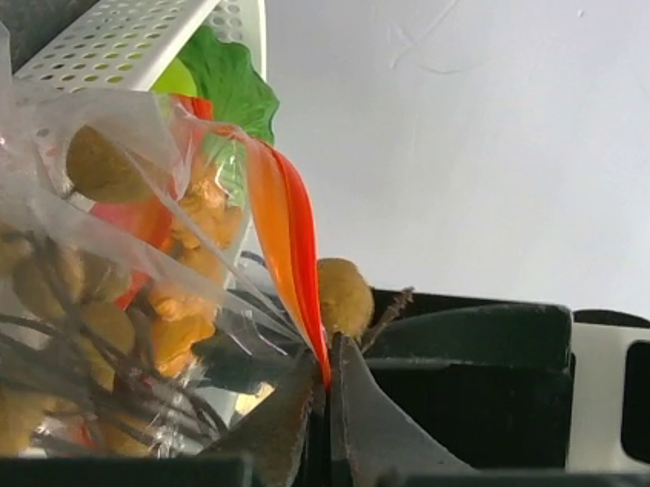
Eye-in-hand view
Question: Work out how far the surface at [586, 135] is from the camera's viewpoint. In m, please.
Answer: 0.693 meters

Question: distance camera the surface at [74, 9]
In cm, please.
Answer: 36.6 centimeters

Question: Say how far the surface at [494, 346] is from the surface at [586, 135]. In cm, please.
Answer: 57.7 centimeters

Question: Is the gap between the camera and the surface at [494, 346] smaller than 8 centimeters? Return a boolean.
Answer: False

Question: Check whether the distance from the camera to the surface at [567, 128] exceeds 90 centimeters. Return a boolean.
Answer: False

